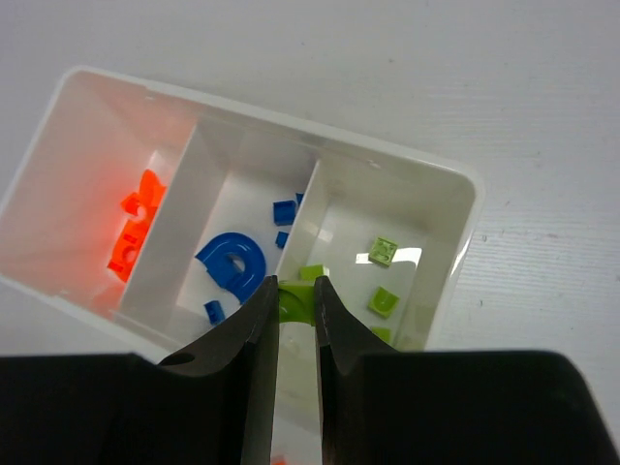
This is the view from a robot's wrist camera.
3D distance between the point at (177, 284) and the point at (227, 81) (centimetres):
17.6
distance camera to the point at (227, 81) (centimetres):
32.7
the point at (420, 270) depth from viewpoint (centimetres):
25.8
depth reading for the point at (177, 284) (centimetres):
28.7
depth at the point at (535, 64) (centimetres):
28.3
